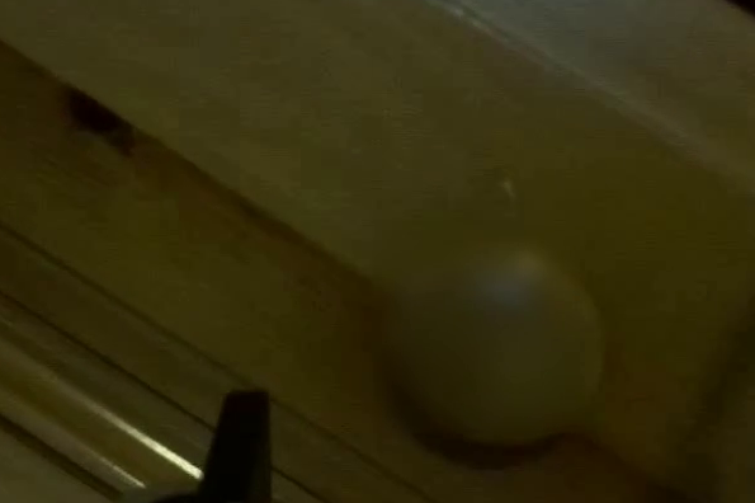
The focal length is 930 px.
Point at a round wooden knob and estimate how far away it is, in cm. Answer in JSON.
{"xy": [496, 341], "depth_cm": 19.9}
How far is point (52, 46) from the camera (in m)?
0.206
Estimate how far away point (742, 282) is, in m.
0.184
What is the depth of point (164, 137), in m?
0.207
